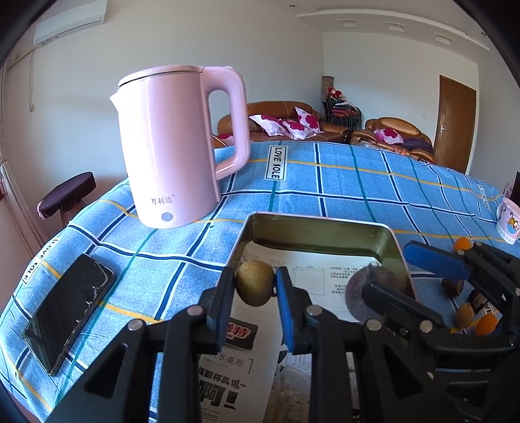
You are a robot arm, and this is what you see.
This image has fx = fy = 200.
Of the pink kettle and the small yellow-brown fruit at (x=255, y=276), which one is farther from the camera? The pink kettle.
How wide is the small yellow-brown fruit at (x=255, y=276) from the gripper's point of view? Give it in mm. 21 mm.
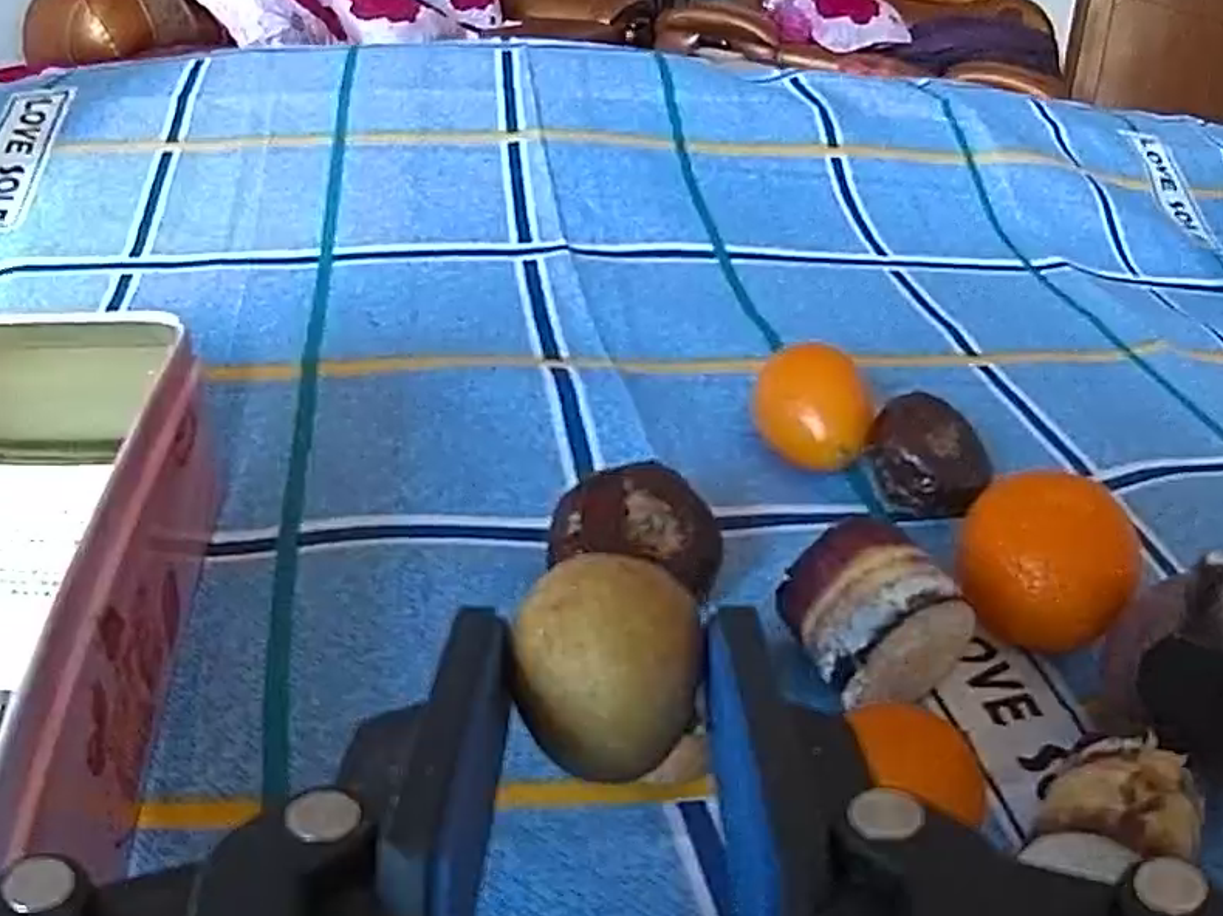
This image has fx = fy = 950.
Of the small tan round fruit at (x=610, y=627) and the dark brown wrinkled fruit at (x=635, y=509), which one is farther from the camera? The dark brown wrinkled fruit.
How wide is the small tan round fruit at (x=610, y=627) from the gripper's point of view? Give it in mm. 22 mm.
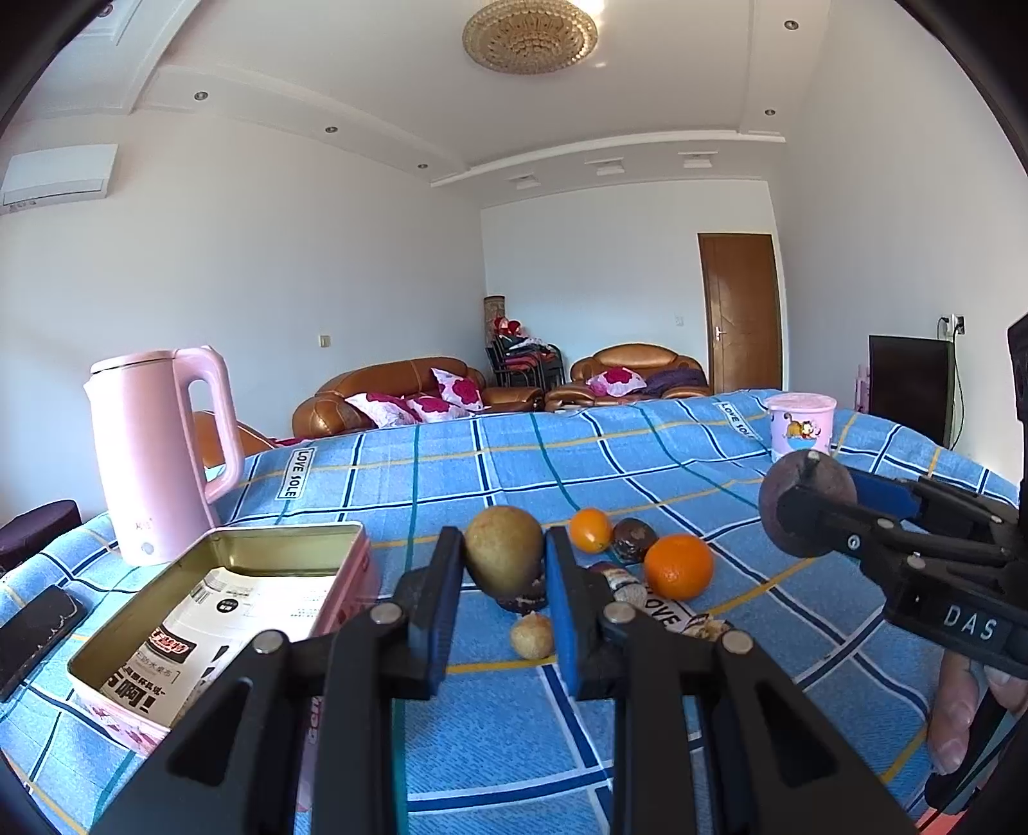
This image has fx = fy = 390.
Of the pink tin at (x=801, y=419) and the greenish-brown oval fruit at (x=501, y=537), which one is farther from the camera? The pink tin.
How wide is the greenish-brown oval fruit at (x=501, y=537) from the gripper's point of view? Give it in mm. 22 mm.
